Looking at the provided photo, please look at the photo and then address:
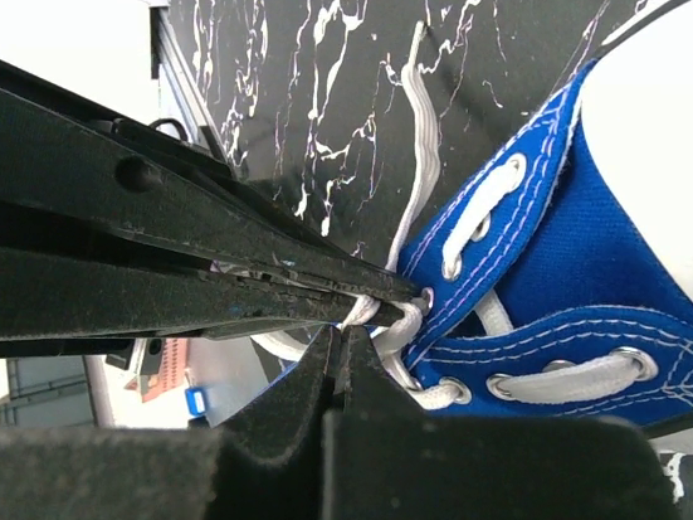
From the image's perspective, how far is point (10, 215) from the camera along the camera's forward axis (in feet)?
0.40

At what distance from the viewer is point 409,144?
0.24 meters

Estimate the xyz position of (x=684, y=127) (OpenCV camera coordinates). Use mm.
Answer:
(60, -23, 93)

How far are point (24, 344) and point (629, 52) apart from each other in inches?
5.89

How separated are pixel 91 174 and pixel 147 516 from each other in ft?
0.35

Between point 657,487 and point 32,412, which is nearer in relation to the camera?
point 657,487

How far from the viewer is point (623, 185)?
103 millimetres

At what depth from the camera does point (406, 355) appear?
0.16 m

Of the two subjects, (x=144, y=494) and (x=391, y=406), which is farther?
(x=391, y=406)

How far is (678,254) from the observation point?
96 millimetres

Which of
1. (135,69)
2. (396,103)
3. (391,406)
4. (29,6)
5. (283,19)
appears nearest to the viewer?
(391,406)

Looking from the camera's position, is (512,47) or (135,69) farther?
(135,69)

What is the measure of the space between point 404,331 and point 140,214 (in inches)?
2.94

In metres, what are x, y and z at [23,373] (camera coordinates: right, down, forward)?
(-1.374, 0.483, 2.354)

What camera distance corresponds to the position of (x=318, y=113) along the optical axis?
0.32m

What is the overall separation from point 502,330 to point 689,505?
0.247 ft

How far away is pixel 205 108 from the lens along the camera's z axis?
21.30 inches

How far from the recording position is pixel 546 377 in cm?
12.1

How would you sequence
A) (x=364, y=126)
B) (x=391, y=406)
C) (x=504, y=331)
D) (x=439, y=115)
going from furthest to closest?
1. (x=364, y=126)
2. (x=439, y=115)
3. (x=504, y=331)
4. (x=391, y=406)

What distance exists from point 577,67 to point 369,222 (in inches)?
5.61

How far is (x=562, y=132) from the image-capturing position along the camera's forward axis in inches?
4.43

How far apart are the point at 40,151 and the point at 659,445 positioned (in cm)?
15.3

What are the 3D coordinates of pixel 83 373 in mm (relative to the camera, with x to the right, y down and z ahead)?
(-1145, 495, 2408)
